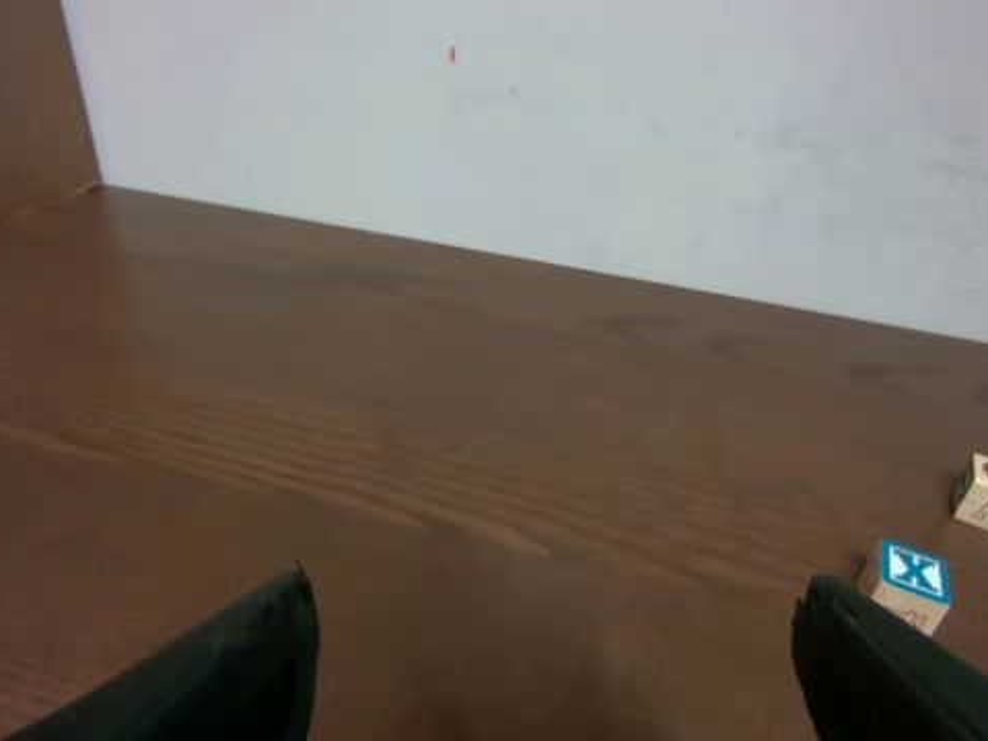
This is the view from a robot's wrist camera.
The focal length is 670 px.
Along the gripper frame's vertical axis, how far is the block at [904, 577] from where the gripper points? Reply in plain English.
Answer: Shift 139 mm down.
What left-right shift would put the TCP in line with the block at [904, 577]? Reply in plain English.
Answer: 153 mm to the right or so.
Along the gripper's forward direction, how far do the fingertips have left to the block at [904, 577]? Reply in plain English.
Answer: 154 mm more.
